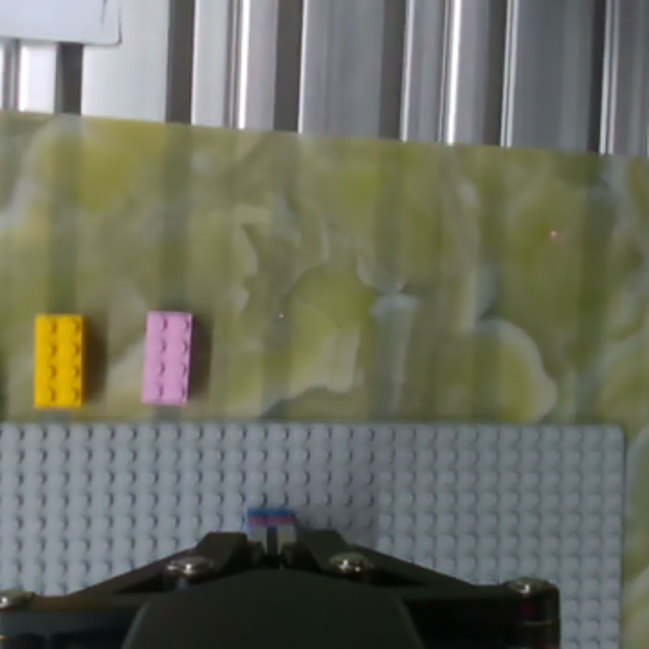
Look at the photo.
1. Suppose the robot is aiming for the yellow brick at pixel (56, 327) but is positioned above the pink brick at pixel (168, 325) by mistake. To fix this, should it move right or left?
Left
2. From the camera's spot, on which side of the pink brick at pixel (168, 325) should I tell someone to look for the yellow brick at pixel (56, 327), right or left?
Left
